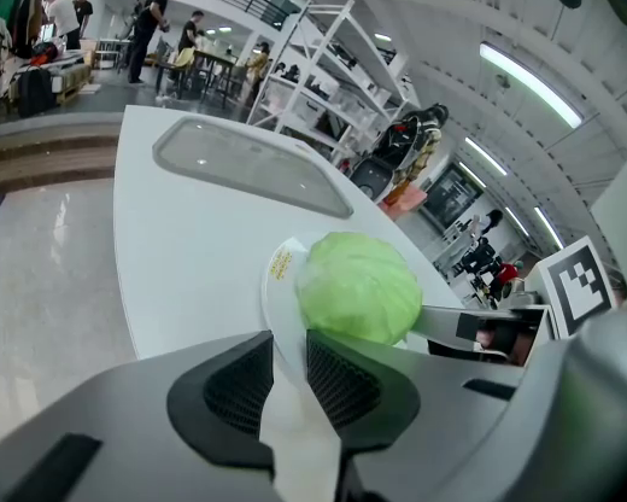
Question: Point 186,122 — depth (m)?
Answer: 0.268 m

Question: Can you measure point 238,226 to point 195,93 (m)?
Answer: 3.675 m

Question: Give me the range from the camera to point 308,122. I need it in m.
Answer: 1.746 m

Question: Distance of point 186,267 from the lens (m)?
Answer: 0.123 m

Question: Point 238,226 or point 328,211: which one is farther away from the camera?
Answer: point 328,211

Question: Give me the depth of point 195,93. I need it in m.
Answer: 2.028 m

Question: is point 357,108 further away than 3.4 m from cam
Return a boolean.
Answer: false

